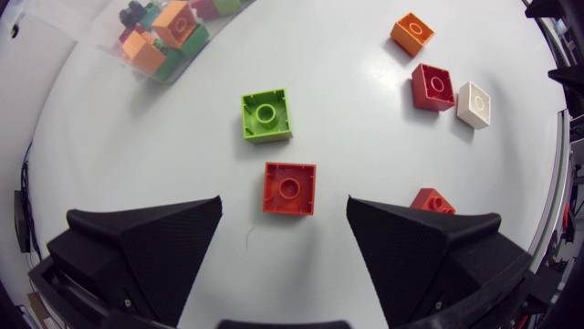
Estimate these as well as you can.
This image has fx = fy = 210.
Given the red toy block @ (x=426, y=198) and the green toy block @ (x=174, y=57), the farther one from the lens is the green toy block.
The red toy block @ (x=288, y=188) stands 2.1 cm high.
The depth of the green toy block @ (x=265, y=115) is 14.6 cm.
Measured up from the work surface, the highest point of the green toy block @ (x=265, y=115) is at 2.3 cm.
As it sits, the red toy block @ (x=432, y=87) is 2.4 cm tall.
